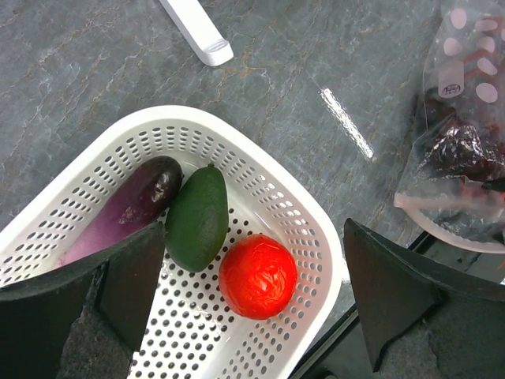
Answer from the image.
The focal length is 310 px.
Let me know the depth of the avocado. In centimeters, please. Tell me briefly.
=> The avocado lies at roughly 27.1 cm from the camera.
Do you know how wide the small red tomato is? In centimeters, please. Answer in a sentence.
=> A grasp on the small red tomato requires a jaw opening of about 7.3 cm.
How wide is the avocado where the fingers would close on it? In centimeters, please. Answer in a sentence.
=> The real-world width of the avocado is close to 5.5 cm.
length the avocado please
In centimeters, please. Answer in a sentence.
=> In the real world, the longest dimension of the avocado is about 9.7 cm.
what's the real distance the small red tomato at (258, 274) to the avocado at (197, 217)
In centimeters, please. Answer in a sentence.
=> The distance separating the small red tomato at (258, 274) and the avocado at (197, 217) is roughly 7.3 cm.
